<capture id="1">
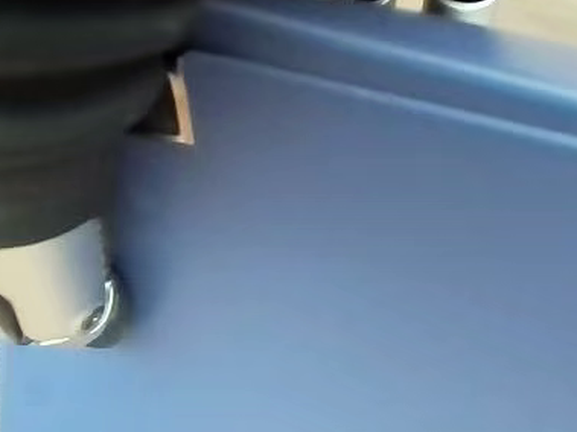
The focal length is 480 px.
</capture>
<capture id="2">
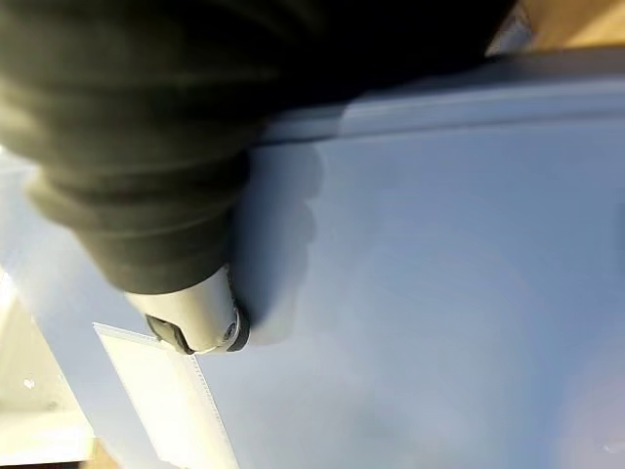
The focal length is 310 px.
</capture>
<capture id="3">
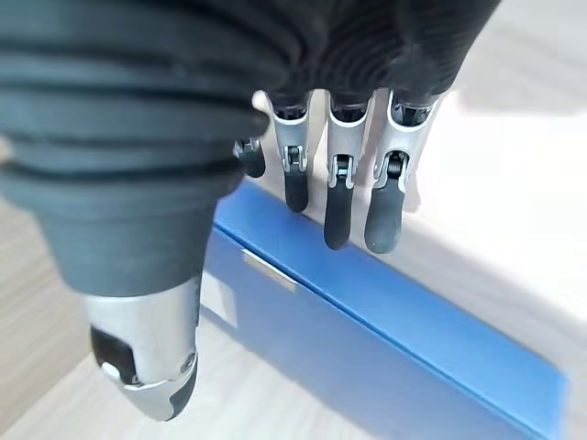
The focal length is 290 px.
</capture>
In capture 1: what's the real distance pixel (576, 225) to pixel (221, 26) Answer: 8.1 centimetres.
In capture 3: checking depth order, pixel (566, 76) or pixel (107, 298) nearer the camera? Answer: Pixel (107, 298).
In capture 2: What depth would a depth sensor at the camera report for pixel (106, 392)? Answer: 18.2 centimetres.
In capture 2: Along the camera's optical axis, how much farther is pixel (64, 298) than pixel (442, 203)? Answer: 7.2 centimetres.
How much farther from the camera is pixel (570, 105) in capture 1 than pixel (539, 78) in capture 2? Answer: 4.5 centimetres.
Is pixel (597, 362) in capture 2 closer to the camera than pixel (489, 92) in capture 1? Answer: Nope.
